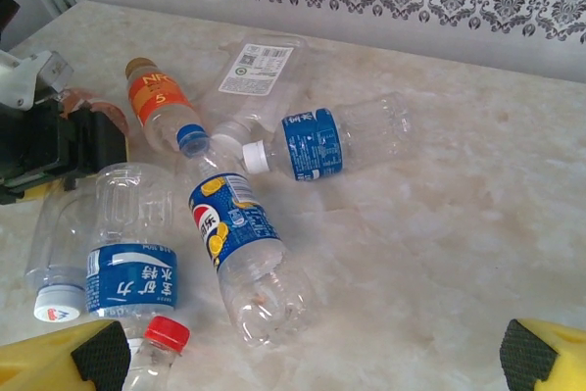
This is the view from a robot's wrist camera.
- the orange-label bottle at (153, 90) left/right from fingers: left by 6.7 inches
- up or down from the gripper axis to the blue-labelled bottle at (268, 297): down
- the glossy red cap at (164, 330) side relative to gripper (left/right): left
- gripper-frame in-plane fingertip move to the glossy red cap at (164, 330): left by 4.1 inches and down by 5.2 inches
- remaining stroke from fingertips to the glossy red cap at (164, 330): 5.2 inches
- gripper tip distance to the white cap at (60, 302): 11.5 inches
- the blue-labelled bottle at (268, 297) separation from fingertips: 7.1 inches
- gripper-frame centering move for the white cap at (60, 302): left by 7.8 inches and down by 5.3 inches
